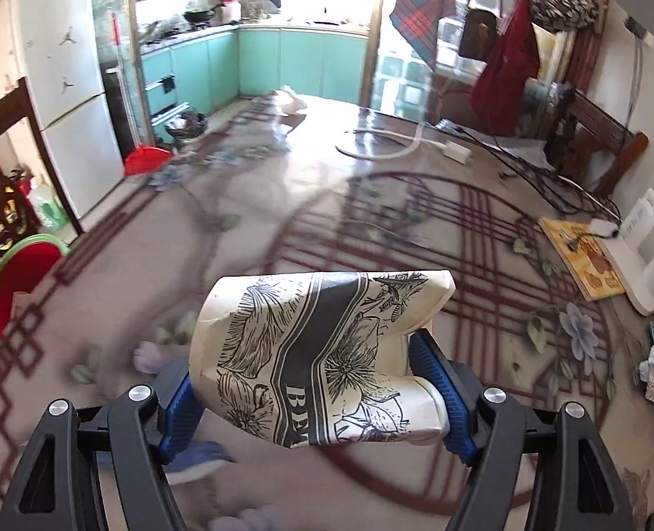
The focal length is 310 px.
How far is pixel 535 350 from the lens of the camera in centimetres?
24.7

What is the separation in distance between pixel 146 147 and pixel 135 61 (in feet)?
1.671

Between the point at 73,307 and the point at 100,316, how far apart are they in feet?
0.136

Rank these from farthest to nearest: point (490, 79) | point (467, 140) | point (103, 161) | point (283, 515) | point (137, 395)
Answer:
point (103, 161)
point (490, 79)
point (467, 140)
point (283, 515)
point (137, 395)

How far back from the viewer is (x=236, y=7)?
2018 millimetres

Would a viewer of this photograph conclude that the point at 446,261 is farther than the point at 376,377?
Yes

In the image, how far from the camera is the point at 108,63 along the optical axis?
1.082 meters

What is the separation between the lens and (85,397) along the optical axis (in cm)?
17.7

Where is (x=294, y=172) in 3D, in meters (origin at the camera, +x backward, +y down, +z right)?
(-0.400, -0.126, -0.043)

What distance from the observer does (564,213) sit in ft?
1.382

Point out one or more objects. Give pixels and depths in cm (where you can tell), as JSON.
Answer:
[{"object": "power strip", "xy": [634, 258]}, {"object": "book", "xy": [584, 258]}, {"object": "white cable", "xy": [372, 157]}, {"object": "table", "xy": [366, 199], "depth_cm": 37.4}, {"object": "crushed paper cup", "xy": [320, 352], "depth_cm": 9.5}]

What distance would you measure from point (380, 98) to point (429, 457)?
1149mm

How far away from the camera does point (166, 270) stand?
0.273 meters

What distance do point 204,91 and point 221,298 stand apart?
261.8 cm

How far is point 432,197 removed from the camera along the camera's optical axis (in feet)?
1.285

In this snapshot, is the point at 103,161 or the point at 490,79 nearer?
the point at 490,79

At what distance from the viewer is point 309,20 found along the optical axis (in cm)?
213.2

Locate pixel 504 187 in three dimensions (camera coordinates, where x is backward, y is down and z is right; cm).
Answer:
(-44.2, -12.9, 30.0)
